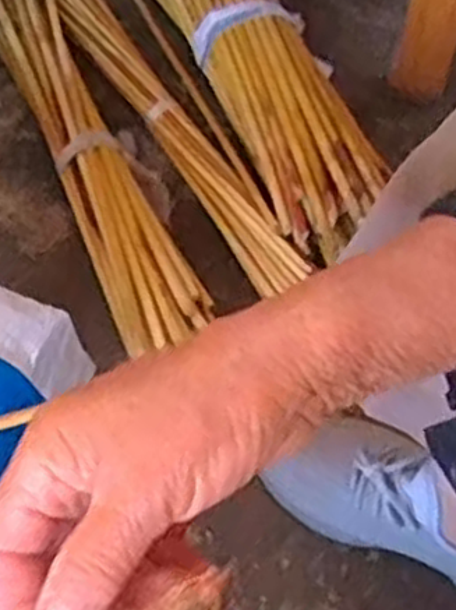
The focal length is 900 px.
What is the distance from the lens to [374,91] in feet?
2.838

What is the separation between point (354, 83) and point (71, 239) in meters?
0.319

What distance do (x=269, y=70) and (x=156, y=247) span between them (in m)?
0.195

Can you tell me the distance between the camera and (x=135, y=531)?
262 millimetres

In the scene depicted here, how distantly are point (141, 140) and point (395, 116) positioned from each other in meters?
0.243

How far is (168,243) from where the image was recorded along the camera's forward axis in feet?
2.546

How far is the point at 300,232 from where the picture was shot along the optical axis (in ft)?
2.483

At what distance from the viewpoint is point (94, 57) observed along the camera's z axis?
87.3 cm

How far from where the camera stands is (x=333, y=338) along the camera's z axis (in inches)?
10.84

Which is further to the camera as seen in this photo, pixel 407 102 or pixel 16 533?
pixel 407 102

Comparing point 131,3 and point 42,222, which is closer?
point 42,222

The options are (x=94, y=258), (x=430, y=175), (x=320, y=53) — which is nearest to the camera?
(x=430, y=175)

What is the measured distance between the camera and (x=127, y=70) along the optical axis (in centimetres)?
86.7

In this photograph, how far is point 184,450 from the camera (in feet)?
0.854

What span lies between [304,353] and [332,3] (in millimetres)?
735

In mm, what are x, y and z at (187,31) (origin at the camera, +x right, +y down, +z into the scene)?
(-40, -271, 876)

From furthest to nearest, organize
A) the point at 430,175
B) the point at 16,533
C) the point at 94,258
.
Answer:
the point at 94,258, the point at 430,175, the point at 16,533

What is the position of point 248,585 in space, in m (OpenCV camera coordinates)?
(0.015, 0.206, 0.689)

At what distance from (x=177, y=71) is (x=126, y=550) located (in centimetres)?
67.6

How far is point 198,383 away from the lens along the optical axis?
263 mm

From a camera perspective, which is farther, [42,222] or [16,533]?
[42,222]

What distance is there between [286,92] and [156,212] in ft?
0.516

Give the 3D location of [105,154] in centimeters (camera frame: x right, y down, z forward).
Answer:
(-11.1, -13.7, 80.9)
